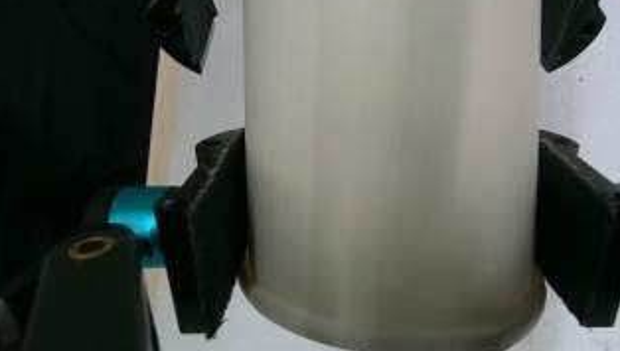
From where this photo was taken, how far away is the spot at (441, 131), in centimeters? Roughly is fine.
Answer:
The camera is 6 cm from the spot at (441, 131).
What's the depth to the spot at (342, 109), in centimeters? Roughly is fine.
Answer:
About 6 cm.
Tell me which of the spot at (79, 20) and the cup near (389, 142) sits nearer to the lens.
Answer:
The cup near (389, 142), by the look of it.
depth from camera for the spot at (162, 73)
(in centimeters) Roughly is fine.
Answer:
The camera is 24 cm from the spot at (162, 73).
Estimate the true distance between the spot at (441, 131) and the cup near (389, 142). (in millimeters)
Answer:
About 8 mm apart.
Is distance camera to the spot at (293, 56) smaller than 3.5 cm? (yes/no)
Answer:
no
